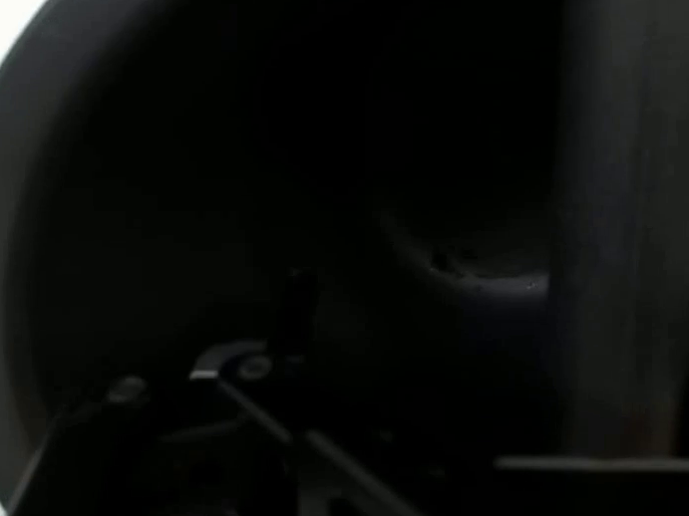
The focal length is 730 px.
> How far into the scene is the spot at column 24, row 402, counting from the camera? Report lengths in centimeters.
I'd estimate 12.1 centimeters.
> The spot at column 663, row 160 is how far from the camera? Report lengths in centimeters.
Estimated at 11.4 centimeters.
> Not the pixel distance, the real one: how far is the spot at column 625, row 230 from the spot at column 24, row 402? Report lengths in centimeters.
Approximately 10.2 centimeters.
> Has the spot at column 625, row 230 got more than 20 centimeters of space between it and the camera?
No.
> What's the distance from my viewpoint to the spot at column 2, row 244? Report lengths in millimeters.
The depth is 109 millimeters.
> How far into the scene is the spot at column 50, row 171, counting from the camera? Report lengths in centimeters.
Somewhere near 10.8 centimeters.
